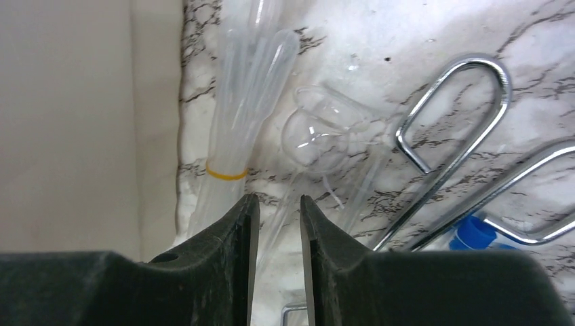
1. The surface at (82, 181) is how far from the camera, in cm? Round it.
13
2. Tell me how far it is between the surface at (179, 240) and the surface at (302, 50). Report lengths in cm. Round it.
17
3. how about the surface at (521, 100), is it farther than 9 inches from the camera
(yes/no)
no
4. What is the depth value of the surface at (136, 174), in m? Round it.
0.16
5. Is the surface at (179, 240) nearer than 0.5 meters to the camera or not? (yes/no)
yes
